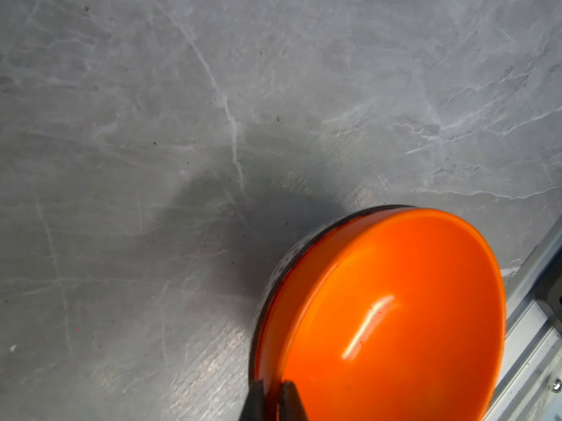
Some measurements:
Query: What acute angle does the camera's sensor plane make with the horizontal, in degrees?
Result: 16
